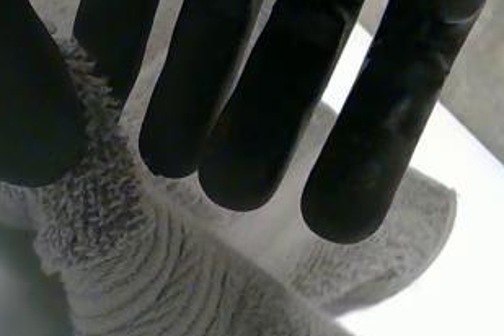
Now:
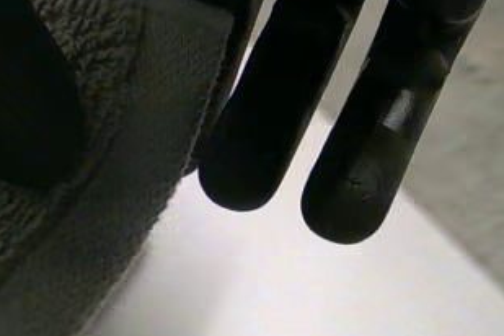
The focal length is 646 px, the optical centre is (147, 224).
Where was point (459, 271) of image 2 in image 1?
out of view
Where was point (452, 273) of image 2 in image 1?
out of view
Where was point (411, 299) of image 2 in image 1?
out of view
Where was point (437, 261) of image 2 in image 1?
out of view
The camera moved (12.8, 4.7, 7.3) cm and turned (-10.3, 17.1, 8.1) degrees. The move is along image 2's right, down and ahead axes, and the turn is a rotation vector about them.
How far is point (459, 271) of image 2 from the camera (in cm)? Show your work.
In image 1: out of view, so can't triangulate
Depth ≈ 52.3 cm
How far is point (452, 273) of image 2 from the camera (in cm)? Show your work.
In image 1: out of view, so can't triangulate
Depth ≈ 51.1 cm
